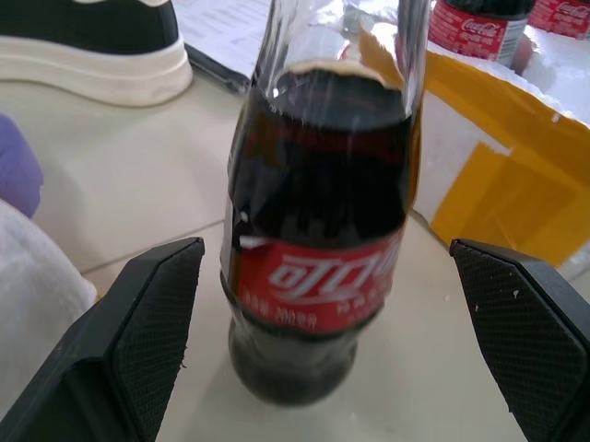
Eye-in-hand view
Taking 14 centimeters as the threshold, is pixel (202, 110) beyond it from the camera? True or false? true
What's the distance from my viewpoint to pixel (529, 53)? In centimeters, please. approximately 18.5 centimeters
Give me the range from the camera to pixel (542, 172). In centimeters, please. approximately 15.6 centimeters
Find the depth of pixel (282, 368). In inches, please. approximately 5.3 inches
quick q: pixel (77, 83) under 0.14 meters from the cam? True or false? false
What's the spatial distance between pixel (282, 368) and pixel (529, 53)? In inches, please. approximately 7.7 inches
